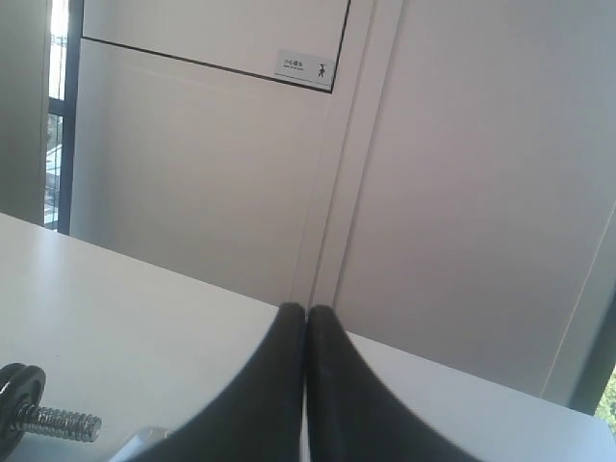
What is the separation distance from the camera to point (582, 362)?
1065mm

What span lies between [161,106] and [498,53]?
2.731ft

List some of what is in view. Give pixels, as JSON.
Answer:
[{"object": "disc", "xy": [14, 386]}]

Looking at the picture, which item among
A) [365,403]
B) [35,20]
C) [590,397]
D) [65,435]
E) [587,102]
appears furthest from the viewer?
[35,20]

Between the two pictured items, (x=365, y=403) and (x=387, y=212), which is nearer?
(x=365, y=403)

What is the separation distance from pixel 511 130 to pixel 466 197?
0.169m

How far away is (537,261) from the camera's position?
1043 millimetres

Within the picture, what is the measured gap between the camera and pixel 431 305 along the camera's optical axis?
115.2cm

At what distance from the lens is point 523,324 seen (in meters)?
1.088

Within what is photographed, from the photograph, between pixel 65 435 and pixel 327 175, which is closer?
pixel 65 435

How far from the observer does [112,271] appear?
0.879m

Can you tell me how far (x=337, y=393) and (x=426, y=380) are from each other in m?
0.716

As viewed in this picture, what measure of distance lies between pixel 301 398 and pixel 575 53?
1037 millimetres

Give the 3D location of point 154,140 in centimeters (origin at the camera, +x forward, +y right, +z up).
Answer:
(130.3, -41.7, 19.6)

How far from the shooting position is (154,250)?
139.8 cm

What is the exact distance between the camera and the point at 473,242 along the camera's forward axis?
3.539ft

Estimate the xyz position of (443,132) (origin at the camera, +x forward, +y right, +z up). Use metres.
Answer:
(1.040, 0.298, 0.173)

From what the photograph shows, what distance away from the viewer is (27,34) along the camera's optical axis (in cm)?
130.3
